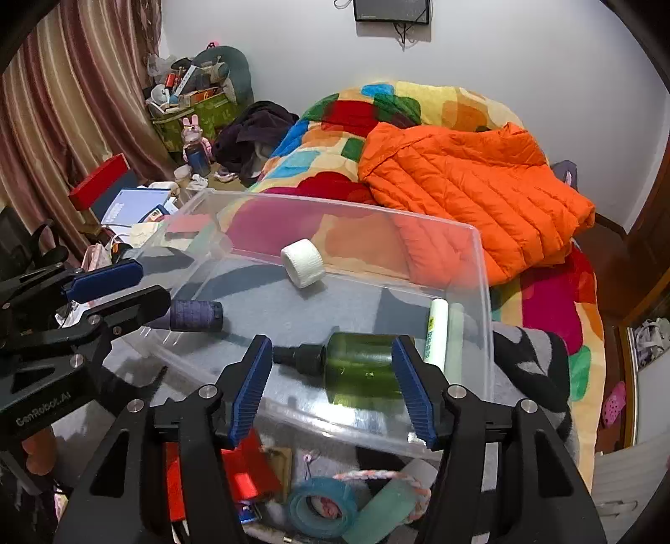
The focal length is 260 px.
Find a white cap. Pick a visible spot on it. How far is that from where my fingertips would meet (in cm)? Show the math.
Where the fingertips would meet: at (331, 349), depth ≈ 12.9 cm
White cap: at (303, 262), depth ≈ 21.1 cm
Ahead = object depth − fingertip depth = 21.1 − 12.9 = 8.2 cm
Right of the fingertips ≈ -2.2 cm
Down from the fingertips ≈ -4.9 cm
Distance = √(ahead² + right² + down²) = √(8.2² + (-2.2)² + (-4.9)²) = 9.8 cm
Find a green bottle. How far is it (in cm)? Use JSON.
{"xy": [359, 370], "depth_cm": 14.2}
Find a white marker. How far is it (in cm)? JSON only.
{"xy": [435, 330], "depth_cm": 18.4}
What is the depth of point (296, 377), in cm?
17.9
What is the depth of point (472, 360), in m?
0.12
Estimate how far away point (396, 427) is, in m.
0.15
